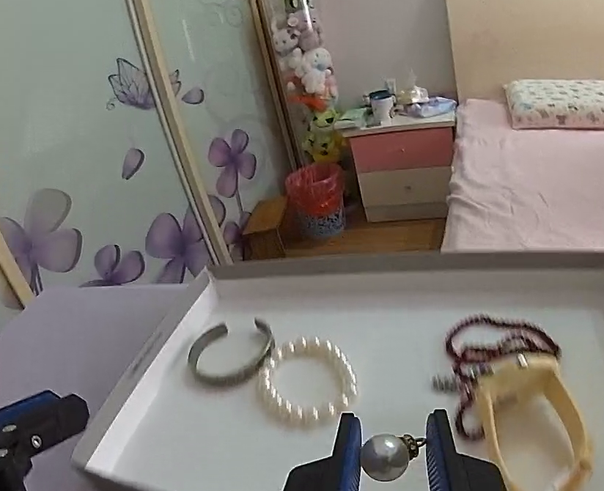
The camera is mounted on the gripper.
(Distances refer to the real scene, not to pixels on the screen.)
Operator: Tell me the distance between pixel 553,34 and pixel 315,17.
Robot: 3.5 ft
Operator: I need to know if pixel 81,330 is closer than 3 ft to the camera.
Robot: Yep
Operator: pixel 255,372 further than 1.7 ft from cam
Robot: Nope
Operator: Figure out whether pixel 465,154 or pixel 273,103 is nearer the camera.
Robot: Pixel 465,154
